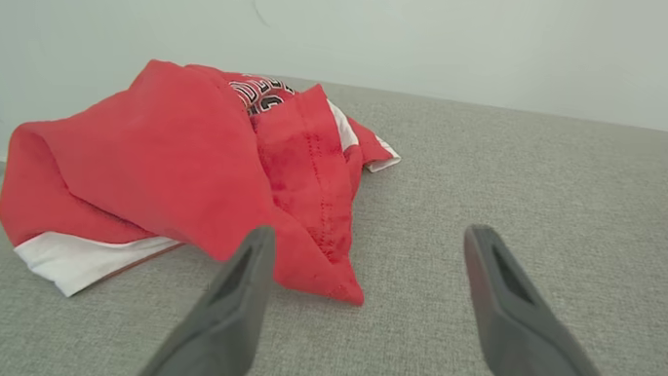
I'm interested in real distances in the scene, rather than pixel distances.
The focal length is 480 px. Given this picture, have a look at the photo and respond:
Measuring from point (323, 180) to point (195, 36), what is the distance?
455mm

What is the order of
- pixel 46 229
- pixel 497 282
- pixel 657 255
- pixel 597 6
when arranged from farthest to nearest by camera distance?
pixel 597 6 > pixel 657 255 > pixel 46 229 > pixel 497 282

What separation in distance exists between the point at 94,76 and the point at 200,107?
0.529 meters

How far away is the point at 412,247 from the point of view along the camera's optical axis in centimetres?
24.5

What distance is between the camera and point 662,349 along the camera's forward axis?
198 mm

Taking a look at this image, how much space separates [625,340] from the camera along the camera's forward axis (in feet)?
0.662

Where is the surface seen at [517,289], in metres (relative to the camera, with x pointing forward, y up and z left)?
(0.086, -0.019, -0.034)

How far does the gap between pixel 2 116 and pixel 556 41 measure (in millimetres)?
789

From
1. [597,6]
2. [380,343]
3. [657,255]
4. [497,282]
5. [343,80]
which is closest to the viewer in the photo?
[497,282]

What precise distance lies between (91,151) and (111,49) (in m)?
0.492

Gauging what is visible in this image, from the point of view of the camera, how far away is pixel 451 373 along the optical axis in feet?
0.624

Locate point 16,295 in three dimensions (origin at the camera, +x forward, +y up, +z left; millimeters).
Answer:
(225, -50, 146)

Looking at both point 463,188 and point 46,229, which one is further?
point 463,188

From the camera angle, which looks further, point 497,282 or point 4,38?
point 4,38

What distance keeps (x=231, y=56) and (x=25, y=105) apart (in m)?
0.343

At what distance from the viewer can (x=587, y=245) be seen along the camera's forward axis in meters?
0.249

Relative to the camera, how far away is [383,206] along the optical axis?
0.898 ft

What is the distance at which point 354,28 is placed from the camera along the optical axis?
57.3cm

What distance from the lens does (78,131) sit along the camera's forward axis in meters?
0.232

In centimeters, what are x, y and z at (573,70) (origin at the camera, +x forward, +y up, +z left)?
(55.0, 13.9, -28.3)

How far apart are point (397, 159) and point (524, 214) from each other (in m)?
0.087

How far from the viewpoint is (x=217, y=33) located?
1.997ft

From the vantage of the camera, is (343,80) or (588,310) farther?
(343,80)
